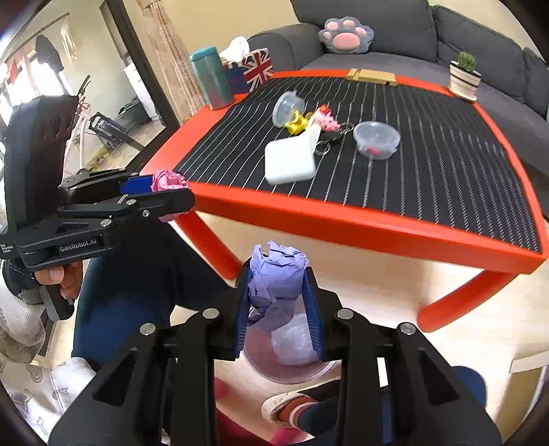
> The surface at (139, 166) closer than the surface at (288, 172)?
No
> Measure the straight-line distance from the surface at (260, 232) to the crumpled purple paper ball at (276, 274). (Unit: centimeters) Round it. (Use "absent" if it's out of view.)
A straight line from the surface at (260, 232) to the crumpled purple paper ball at (276, 274) would be 68 cm long.
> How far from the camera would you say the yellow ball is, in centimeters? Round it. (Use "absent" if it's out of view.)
absent
